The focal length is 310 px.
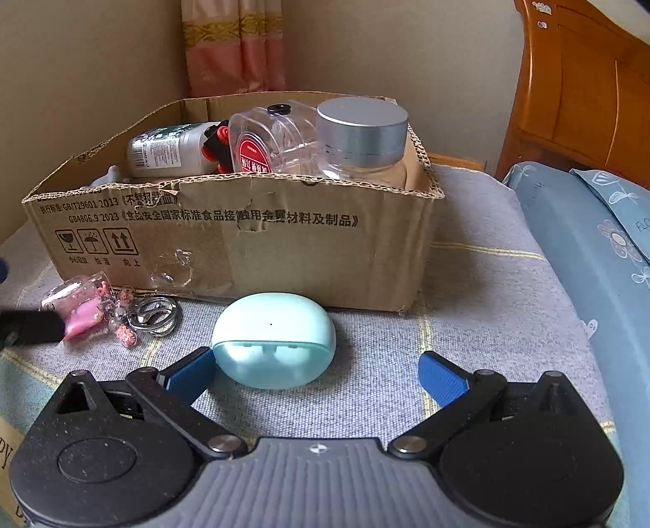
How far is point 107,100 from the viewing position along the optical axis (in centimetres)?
40.7

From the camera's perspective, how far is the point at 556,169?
0.70 metres

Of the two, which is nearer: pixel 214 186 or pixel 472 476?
pixel 472 476

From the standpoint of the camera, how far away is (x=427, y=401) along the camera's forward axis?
0.13m

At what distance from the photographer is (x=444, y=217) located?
25.2cm

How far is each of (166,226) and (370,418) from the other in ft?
0.43

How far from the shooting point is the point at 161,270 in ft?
0.51

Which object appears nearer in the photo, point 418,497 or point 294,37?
point 418,497

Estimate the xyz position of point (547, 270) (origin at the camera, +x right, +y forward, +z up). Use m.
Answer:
(0.181, 0.208, -0.003)

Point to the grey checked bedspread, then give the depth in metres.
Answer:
(476, 311), 0.175 metres

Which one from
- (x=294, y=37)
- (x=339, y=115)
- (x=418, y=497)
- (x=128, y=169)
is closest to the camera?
(x=418, y=497)

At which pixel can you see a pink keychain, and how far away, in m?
(92, 311), 0.144 m

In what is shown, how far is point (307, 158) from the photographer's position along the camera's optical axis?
15.8cm

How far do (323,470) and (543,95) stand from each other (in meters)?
0.96

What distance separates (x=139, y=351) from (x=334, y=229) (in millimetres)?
122

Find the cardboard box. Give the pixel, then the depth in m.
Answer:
(253, 247), 0.142 m

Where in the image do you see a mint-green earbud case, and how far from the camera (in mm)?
[273,345], 128 mm

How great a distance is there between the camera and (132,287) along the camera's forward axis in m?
0.17

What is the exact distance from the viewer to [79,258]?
0.15 meters

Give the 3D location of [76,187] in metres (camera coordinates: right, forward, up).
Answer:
(-0.186, 0.176, 0.061)

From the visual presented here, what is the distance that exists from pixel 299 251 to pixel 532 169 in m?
0.81

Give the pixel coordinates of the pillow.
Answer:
(627, 225)
